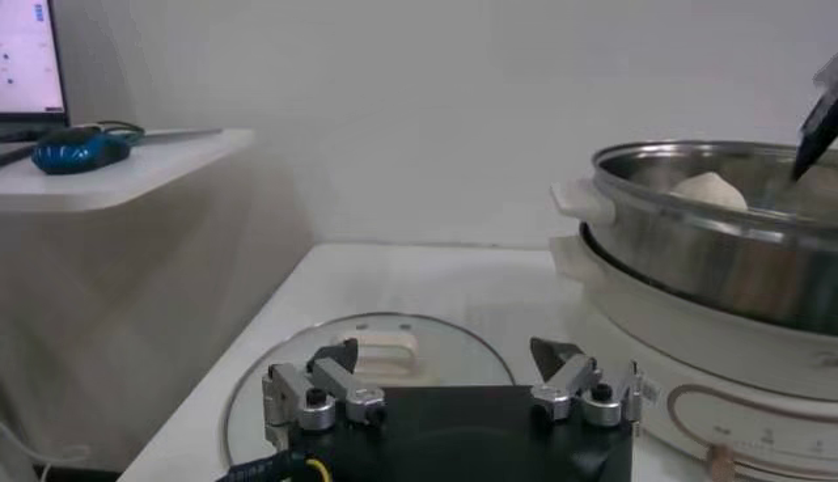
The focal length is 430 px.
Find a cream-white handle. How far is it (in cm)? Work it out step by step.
Location: (583, 203)
Edge pixels: (555, 201), (613, 201)
Size in pixels = 613 - 555 = 58 px
True size ~ 4.7 cm
Distance from the camera = focal length * true size / size in pixels = 430 * 4.7 / 58 = 34.8 cm
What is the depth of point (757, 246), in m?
0.270
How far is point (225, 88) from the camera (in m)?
0.699
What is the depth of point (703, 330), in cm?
30.8
